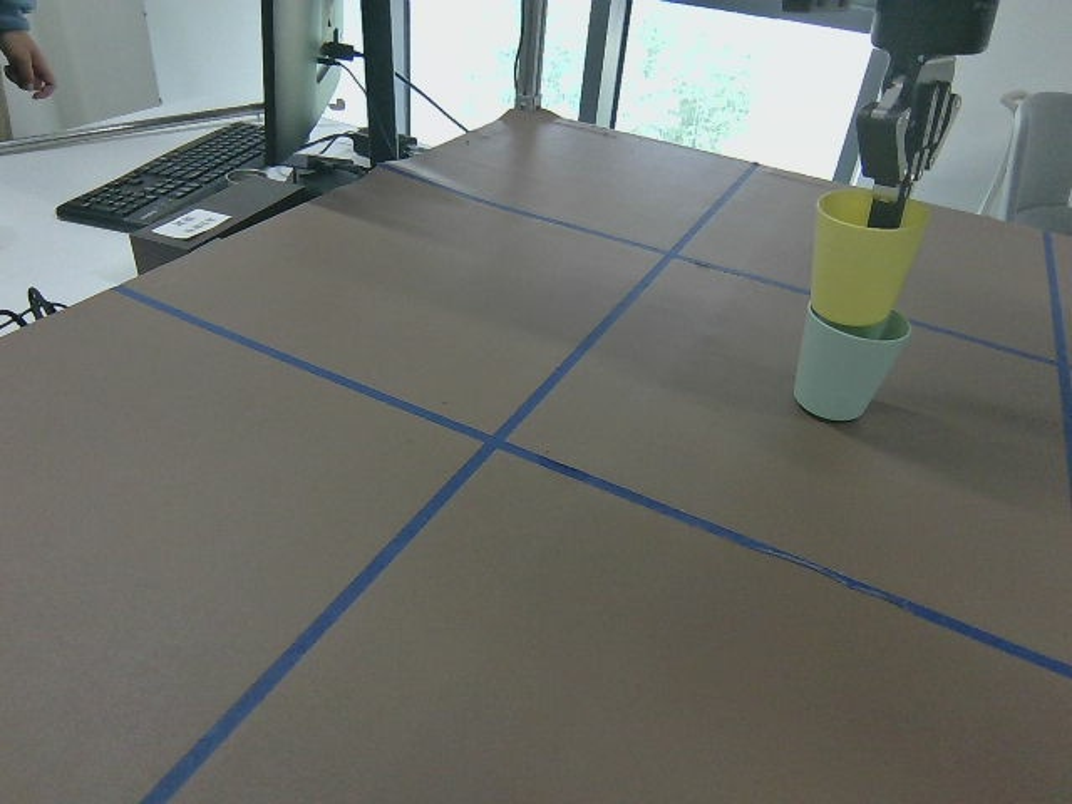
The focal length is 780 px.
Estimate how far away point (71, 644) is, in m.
0.41
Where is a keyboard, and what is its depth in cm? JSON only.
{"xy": [168, 178], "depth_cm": 111.0}
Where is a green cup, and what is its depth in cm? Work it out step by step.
Pixel: (848, 364)
Opposite edges: (798, 356), (890, 371)
Span in the image = √((890 - 798)² + (371 - 356)²) = 93 px
Actual span ≈ 6.9 cm
Depth = focal length × actual span / span in the image = 780 × 6.9 / 93 = 57.9 cm
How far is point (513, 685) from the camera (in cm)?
40.7
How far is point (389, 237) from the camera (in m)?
0.83
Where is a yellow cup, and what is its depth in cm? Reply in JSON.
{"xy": [868, 258], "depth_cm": 54.8}
